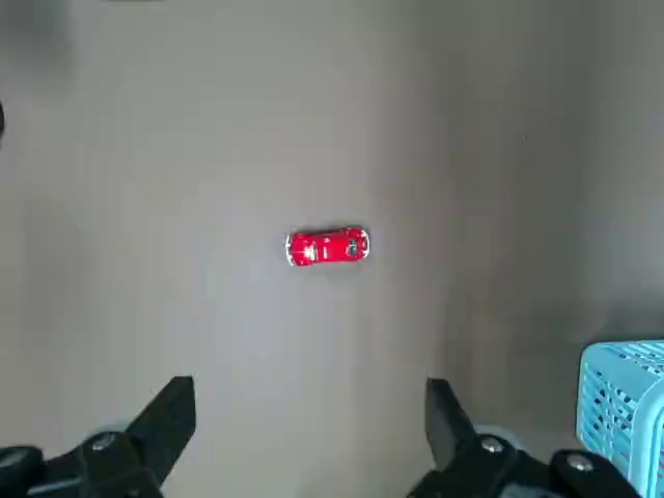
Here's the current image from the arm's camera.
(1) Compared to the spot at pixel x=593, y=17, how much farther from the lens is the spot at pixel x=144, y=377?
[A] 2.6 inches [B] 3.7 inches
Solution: B
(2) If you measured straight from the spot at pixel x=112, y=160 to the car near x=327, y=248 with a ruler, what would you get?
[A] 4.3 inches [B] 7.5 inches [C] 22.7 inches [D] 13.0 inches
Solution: D
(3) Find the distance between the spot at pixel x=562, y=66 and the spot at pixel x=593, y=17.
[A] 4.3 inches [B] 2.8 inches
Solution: B
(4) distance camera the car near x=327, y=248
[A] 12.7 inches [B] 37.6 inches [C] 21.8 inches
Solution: C
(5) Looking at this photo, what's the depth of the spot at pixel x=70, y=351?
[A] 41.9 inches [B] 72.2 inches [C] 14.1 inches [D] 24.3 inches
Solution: D
